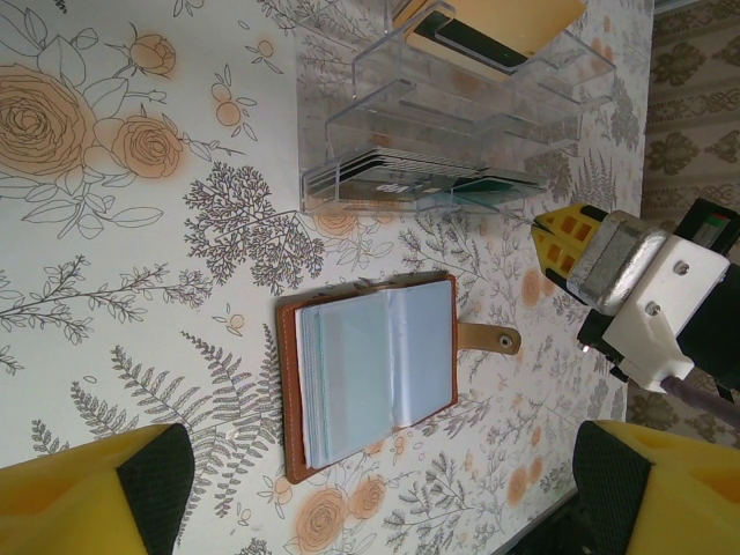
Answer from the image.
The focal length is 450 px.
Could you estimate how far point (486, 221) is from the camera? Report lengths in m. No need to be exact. 0.39 m
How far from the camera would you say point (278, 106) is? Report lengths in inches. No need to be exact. 9 in
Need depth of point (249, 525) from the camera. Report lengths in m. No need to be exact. 0.24 m
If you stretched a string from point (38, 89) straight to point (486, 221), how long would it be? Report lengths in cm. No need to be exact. 31 cm
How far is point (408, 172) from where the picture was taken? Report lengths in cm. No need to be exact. 23 cm
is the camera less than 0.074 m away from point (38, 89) no
